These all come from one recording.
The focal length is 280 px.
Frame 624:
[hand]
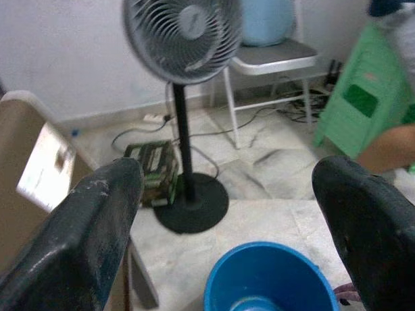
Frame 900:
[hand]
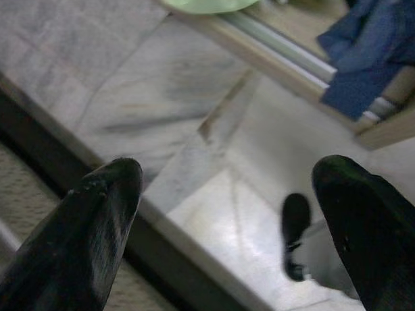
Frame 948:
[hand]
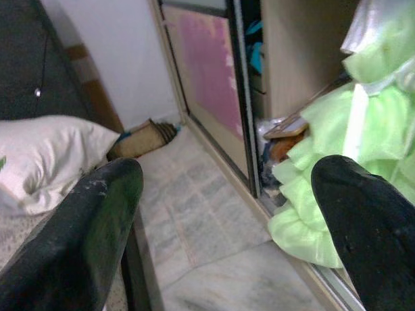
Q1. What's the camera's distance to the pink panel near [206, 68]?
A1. 38.6 in.

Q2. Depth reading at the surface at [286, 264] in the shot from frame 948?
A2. 34.5 in.

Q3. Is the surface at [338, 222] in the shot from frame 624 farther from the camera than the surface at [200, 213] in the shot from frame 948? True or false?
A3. False.

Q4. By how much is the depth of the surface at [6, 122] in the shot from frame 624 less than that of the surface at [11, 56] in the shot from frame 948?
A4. 27.7 in.

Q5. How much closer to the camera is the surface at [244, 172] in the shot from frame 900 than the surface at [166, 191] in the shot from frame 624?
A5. 11.9 in.

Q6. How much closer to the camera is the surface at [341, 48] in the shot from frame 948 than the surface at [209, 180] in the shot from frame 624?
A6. 23.5 in.

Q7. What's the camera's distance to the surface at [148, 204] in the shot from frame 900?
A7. 26.6 in.

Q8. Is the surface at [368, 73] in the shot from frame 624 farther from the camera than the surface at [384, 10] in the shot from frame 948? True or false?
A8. True.

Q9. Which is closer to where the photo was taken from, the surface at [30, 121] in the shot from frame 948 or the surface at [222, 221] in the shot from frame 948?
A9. The surface at [30, 121] in the shot from frame 948.

